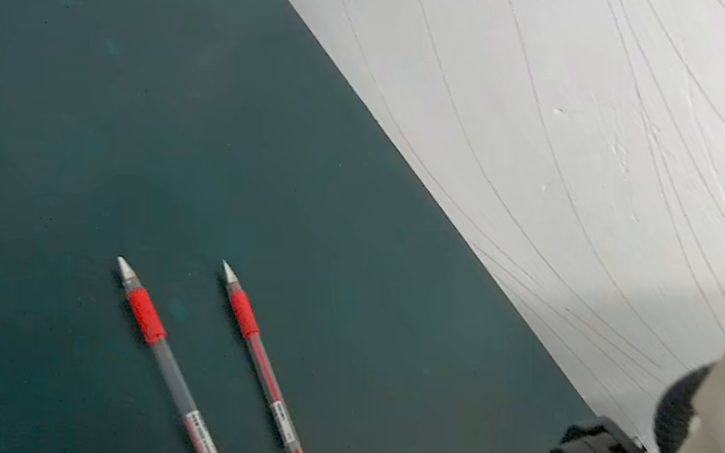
Of the spot at pixel <442, 383> and the spot at pixel <558, 391>, nearest the camera position is the spot at pixel <442, 383>.
Of the spot at pixel <200, 344> and the spot at pixel <653, 354>, nearest the camera position is the spot at pixel <200, 344>.
The spot at pixel <491, 163> and the spot at pixel <138, 146> differ in depth, and the closer of them is the spot at pixel <138, 146>.
Relative to the camera, the spot at pixel <555, 341> sits at a depth of 69 cm.
